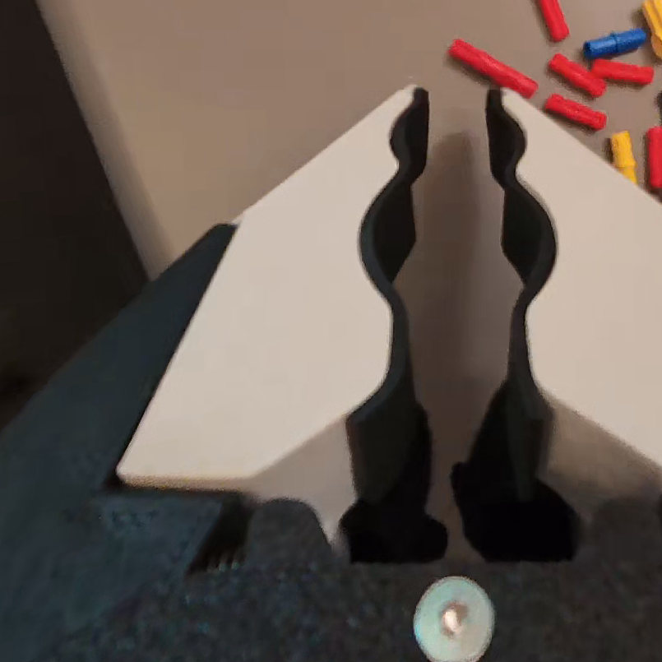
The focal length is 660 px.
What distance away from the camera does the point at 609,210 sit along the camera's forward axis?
0.090 meters

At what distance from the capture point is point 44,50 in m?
0.158

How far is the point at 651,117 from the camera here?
0.150 meters

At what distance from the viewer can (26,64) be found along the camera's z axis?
0.154 meters

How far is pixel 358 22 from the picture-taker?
0.506 feet

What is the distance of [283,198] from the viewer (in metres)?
0.102

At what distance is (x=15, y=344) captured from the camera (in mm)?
158

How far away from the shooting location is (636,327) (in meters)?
0.076
